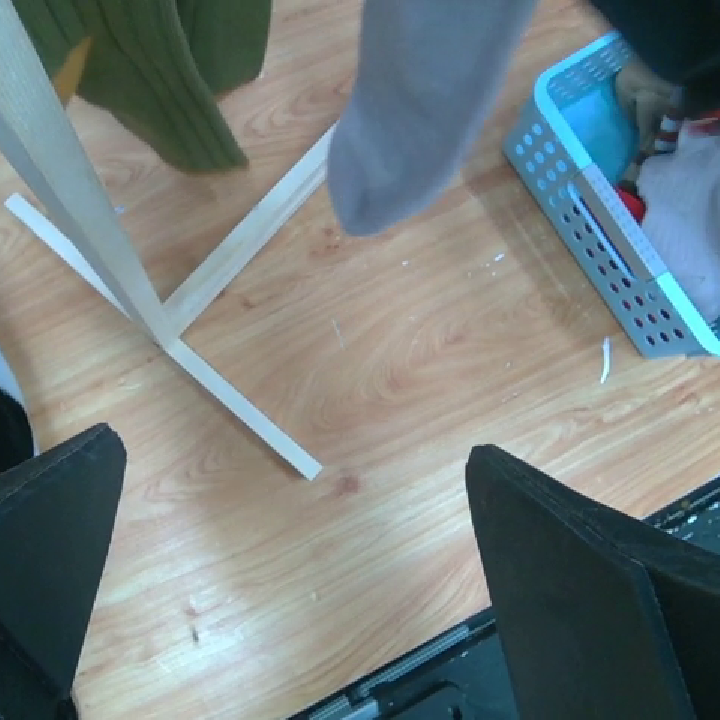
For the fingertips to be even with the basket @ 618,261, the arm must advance 24.6 cm.
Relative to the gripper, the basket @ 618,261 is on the right.
